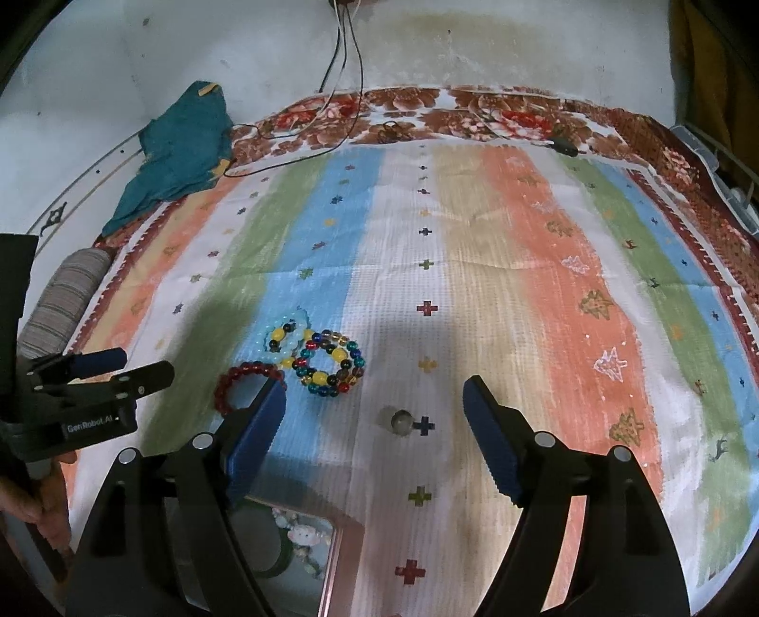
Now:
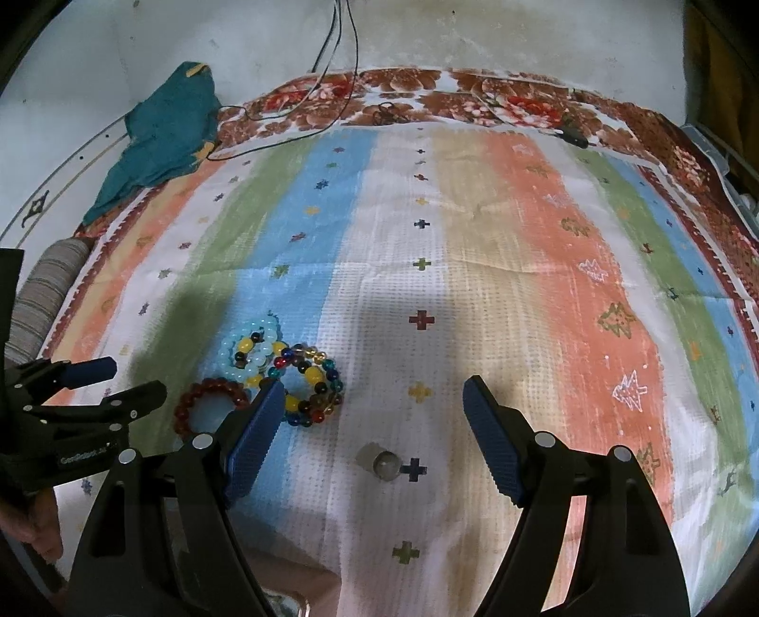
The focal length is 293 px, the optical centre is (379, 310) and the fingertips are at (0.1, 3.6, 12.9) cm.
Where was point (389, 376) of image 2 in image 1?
[402, 353]
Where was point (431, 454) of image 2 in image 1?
[438, 413]
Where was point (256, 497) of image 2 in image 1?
[289, 459]
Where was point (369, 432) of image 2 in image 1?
[386, 397]
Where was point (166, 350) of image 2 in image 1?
[203, 342]
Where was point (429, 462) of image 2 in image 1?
[436, 419]
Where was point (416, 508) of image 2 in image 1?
[427, 458]
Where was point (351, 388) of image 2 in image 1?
[371, 363]
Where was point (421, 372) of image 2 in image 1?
[427, 349]
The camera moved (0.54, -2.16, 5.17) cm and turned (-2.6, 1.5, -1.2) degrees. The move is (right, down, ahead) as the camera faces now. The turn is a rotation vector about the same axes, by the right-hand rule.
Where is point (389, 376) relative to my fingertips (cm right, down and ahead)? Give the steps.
In image 1: (402, 353)
Lens distortion: small
With the camera's turn undone = (402, 353) rotated by (2.6, -1.5, 1.2) degrees = (393, 340)
Disparity in y = 340 − 376 = -36 px
Pixels from centre = 340 − 310 = 30 px
Depth = (focal length × move down − pixels from centre × move ahead) ÷ disparity = (293 × (-2.16) − 30 × 5.17) ÷ (-36) = (-632.88 − 155.1) ÷ (-36) = -787.98 ÷ (-36) = 21.9 cm
Right of the camera = (x − centre x) × depth ÷ focal length = (389 − 379) × 21.9 ÷ 293 = 0.7 cm
Down from the camera = (y − centre y) × depth ÷ focal length = (376 − 310) × 21.9 ÷ 293 = 4.9 cm
Offset = (right, down, depth) − fingertips = (0.7, 4.9, 21.9) − (0.1, 3.6, 12.9) = (0.6, 1.3, 9.0) cm
Between the fingers? no
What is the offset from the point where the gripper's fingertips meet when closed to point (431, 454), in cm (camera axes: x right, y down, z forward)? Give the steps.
In image 1: (438, 413)
Lens distortion: too large to triangulate
Depth by eye ≈ 17.2 cm
Right of the camera ≈ 3.4 cm
Down from the camera ≈ 9.4 cm
Offset = (right, down, depth) − fingertips = (3.4, 9.4, 17.2) − (0.1, 3.6, 12.9) = (3.3, 5.8, 4.3) cm
Between the fingers? no
